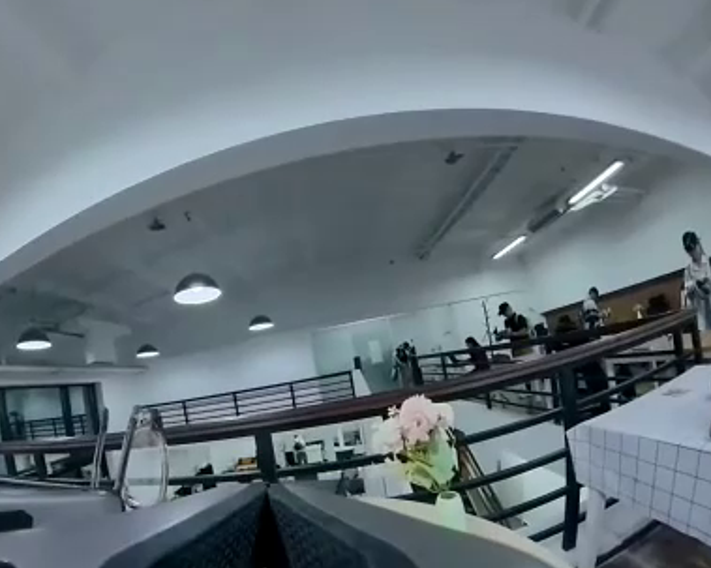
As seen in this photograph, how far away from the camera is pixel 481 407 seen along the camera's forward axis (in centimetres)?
393.1

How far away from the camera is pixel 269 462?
33.51 inches

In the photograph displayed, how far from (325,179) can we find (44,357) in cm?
529.9

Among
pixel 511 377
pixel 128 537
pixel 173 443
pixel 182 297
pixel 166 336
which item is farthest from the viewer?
pixel 166 336

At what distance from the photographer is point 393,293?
600.1 cm

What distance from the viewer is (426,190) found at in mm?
4230

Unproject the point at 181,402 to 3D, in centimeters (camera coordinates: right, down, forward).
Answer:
(-376.6, 253.0, 501.3)

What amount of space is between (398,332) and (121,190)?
5.729 meters

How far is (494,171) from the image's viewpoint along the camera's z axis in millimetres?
3951

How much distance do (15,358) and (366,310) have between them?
6.530 m

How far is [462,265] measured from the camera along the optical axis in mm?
6244

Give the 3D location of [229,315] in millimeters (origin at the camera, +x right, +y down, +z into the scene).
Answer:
(-2577, 602, 5454)

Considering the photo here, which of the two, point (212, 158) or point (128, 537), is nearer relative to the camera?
point (128, 537)

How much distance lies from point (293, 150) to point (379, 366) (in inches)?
208.79

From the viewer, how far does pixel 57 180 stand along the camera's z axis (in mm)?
1032

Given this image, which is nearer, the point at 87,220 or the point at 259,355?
the point at 87,220

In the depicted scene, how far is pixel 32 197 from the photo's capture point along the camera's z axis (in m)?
0.986
